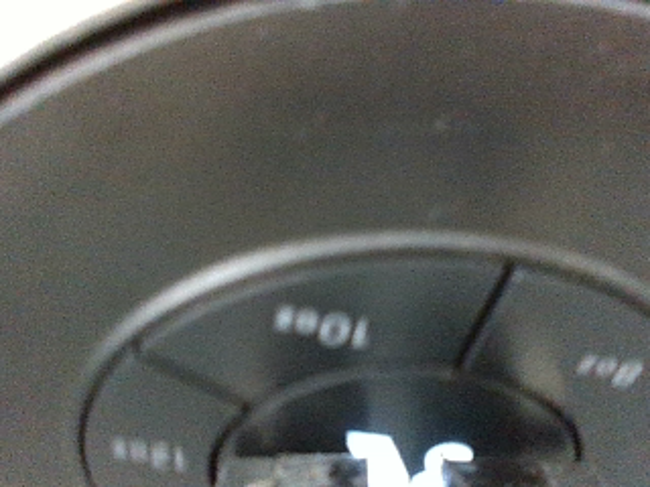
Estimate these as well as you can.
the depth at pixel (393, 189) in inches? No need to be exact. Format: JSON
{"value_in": 2}
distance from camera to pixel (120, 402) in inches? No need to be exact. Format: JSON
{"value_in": 2}
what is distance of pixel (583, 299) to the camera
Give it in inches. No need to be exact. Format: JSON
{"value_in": 2}
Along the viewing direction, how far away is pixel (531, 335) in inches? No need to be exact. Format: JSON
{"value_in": 2}
